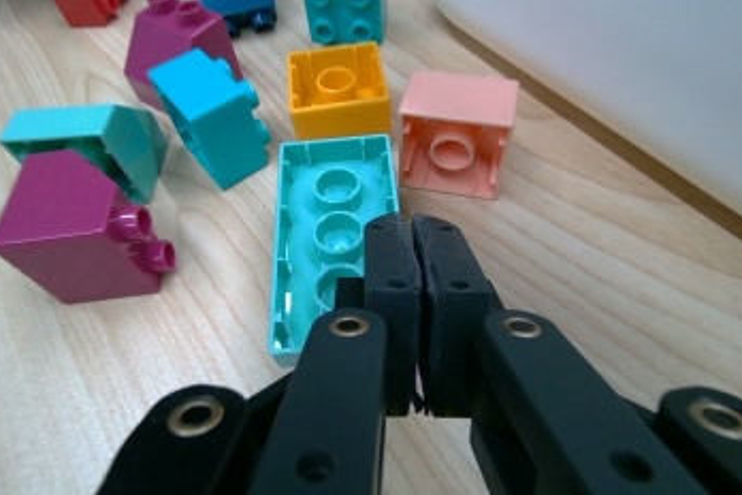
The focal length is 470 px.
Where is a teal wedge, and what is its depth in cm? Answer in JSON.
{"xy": [84, 141], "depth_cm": 13.6}
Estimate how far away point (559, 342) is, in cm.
6.7
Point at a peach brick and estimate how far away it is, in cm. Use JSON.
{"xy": [457, 133], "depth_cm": 12.9}
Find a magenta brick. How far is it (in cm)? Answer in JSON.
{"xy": [73, 231], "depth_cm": 11.2}
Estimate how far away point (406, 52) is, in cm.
19.5
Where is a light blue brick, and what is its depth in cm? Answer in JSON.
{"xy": [210, 114], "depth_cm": 13.6}
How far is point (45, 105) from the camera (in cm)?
19.1
